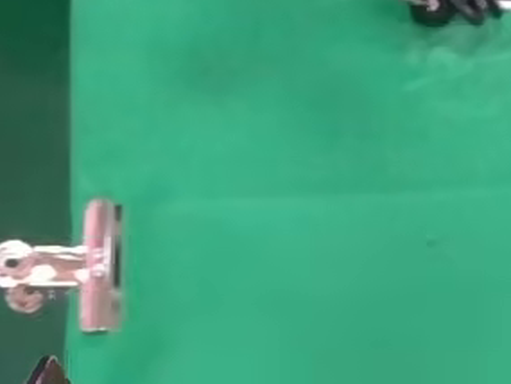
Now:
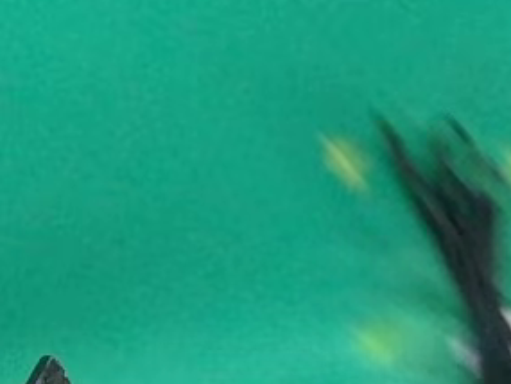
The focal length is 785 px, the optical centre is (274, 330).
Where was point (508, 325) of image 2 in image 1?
out of view
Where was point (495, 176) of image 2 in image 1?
out of view
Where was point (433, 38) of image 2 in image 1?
out of view
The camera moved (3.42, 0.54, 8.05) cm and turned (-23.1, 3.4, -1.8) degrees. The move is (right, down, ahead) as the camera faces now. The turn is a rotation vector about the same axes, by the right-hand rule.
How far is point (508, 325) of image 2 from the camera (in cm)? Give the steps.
Same point in image 1: out of view, so can't triangulate
Estimated depth ~ 28.0 cm
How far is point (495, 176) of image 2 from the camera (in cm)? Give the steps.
Same point in image 1: out of view, so can't triangulate
Estimated depth ~ 28.0 cm
